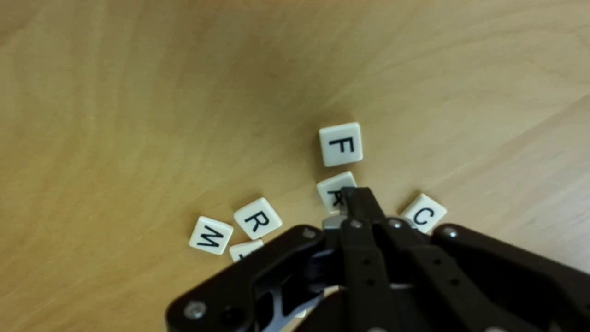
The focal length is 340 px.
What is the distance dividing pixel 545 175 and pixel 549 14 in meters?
0.08

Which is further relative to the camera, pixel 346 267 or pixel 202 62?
pixel 202 62

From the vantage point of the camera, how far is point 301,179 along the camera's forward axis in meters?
0.17

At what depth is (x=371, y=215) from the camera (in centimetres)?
13.8

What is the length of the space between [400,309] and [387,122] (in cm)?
9.2

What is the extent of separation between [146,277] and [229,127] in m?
0.10

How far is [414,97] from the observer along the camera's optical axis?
152mm

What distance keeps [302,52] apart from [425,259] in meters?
0.09

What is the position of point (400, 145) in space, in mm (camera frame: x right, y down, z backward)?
(49, -11, -163)

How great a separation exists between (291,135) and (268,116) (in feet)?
0.04

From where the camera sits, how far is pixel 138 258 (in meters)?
0.18

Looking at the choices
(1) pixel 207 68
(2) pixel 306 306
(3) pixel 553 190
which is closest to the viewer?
(2) pixel 306 306

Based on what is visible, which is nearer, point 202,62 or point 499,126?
point 202,62

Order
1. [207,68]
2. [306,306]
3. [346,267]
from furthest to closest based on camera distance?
[207,68], [306,306], [346,267]

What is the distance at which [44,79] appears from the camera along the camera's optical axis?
136mm

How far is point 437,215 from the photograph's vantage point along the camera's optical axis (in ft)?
0.59

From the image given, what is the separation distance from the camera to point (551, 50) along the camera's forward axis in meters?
0.15

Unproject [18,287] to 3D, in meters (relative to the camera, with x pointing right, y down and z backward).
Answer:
(-0.153, 0.066, -0.186)

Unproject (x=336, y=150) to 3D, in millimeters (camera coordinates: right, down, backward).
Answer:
(18, -8, -156)

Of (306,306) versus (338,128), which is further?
(338,128)

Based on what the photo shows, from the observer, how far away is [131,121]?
14.7 centimetres

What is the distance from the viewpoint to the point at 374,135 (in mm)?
160

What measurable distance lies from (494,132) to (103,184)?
18.9 centimetres
